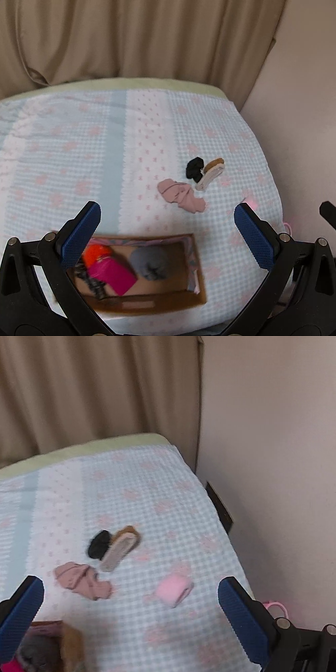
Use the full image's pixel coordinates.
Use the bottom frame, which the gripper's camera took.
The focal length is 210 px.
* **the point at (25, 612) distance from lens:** 68 millimetres
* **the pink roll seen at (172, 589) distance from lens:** 383 millimetres
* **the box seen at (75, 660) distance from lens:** 255 millimetres
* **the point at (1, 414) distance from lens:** 615 millimetres
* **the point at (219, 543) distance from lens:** 498 millimetres
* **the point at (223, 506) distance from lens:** 841 millimetres
